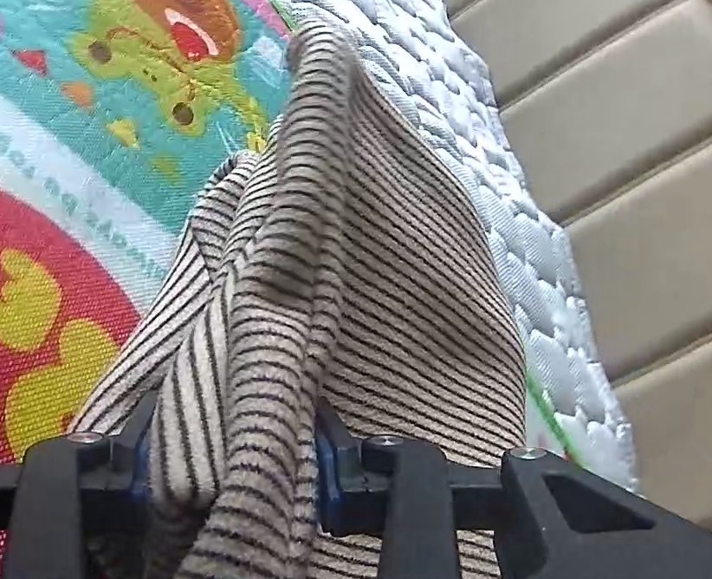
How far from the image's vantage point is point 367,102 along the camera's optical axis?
0.586ft

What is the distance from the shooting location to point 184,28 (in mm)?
297

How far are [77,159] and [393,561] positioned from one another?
0.610 feet

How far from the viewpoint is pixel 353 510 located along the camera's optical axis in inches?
3.78

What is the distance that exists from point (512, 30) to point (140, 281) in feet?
2.504

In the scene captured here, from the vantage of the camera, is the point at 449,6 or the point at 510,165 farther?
the point at 449,6

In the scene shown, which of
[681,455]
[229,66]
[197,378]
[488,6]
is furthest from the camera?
[488,6]

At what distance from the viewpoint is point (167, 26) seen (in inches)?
11.29

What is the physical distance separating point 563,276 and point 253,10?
42.2 cm

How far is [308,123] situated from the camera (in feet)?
0.520

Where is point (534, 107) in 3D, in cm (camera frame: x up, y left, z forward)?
(22.1, -23.0, 77.2)

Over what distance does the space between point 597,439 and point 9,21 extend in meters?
0.525

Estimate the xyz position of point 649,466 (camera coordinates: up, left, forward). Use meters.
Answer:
(-0.175, -0.299, 0.585)

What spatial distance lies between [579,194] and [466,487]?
2.215ft

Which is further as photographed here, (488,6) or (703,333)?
(488,6)

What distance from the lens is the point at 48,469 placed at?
0.256 ft

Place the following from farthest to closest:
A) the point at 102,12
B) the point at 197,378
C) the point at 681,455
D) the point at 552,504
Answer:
the point at 681,455 > the point at 102,12 > the point at 197,378 > the point at 552,504

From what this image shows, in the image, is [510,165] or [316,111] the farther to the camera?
[510,165]

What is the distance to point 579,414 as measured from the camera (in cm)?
51.8

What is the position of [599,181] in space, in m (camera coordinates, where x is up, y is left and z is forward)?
(0.117, -0.282, 0.698)

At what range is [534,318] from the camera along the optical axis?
522 millimetres

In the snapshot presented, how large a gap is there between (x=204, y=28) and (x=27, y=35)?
12.0cm

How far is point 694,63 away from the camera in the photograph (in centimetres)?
65.8
